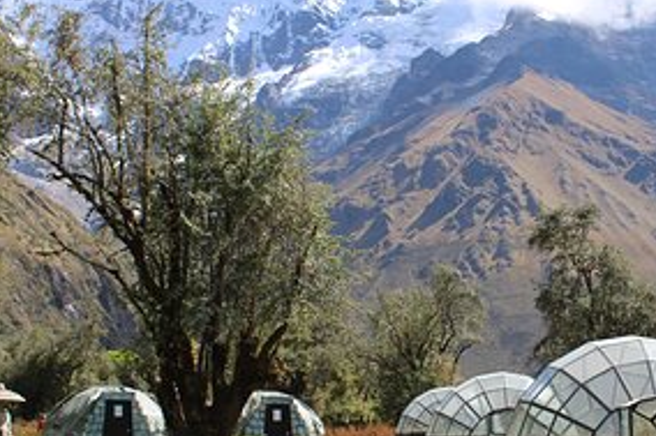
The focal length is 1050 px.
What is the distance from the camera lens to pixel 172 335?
25218mm

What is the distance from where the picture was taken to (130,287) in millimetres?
26240

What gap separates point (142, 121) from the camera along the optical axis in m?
26.1

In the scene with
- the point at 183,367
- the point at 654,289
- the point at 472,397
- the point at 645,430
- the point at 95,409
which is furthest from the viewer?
the point at 654,289

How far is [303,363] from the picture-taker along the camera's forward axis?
47.7 meters

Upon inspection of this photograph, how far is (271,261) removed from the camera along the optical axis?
25615mm

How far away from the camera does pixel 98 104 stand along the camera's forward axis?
86.8 ft

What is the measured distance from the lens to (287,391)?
57.6m

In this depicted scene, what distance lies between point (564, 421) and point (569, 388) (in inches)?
27.6

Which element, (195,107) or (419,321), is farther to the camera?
(419,321)

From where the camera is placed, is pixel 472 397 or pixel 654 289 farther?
pixel 654 289

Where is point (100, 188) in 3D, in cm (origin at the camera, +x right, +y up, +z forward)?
(-525, 68, 2564)

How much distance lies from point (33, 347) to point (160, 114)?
131 feet

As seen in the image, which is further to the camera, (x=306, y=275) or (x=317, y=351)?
(x=317, y=351)

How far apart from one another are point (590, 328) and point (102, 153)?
3119 centimetres

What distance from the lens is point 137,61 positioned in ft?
86.4

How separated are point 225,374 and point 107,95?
7396 mm

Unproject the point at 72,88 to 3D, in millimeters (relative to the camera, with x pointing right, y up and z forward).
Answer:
(-5916, 3017, 25974)

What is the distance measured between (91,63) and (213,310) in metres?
6.90

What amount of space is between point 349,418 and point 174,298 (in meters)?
38.0

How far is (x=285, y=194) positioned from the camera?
84.2 ft

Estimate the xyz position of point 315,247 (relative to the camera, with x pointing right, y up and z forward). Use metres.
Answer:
(-0.28, -0.75, 26.21)

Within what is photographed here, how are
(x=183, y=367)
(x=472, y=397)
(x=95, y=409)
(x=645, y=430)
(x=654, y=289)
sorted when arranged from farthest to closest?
(x=654, y=289) > (x=95, y=409) > (x=472, y=397) > (x=183, y=367) > (x=645, y=430)
